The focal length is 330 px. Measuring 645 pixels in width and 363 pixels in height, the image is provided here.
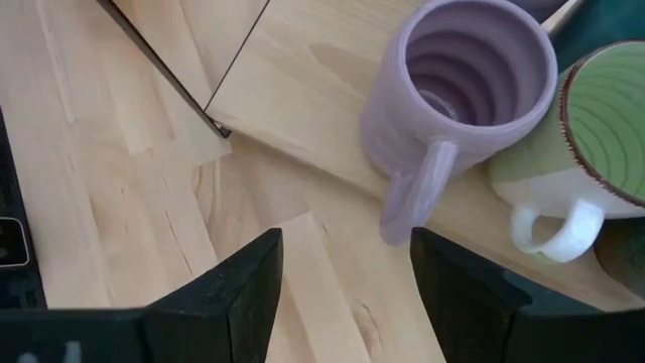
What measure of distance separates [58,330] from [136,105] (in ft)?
1.09

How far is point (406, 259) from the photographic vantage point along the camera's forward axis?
11.26 inches

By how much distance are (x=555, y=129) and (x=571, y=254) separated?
64 mm

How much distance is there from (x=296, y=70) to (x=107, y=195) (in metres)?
0.21

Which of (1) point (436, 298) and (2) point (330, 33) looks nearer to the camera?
(1) point (436, 298)

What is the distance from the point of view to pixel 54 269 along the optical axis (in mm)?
284

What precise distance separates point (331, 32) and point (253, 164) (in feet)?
0.45

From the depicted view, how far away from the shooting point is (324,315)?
0.28 metres

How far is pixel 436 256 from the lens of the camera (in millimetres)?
86

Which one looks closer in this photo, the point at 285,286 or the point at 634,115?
the point at 634,115

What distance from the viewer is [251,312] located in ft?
0.23

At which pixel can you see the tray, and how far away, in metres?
(301,91), 0.272 metres

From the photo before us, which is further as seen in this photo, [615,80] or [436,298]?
[615,80]

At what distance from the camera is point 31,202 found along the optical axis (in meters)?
0.30

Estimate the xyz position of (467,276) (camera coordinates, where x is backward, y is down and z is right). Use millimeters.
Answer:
(-73, 21, 33)

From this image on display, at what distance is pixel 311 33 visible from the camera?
28.4 centimetres

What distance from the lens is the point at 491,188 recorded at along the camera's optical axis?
0.26m

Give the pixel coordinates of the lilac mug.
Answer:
(459, 96)

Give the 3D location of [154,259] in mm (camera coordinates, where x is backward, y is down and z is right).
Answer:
(-285, 66, -145)
